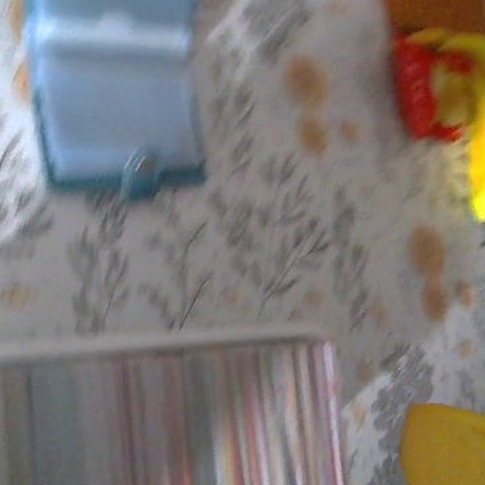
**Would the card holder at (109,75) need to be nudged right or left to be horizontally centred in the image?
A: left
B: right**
B

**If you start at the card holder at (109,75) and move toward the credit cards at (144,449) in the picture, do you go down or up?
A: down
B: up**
A

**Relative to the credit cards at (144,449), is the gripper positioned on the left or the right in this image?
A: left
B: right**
B

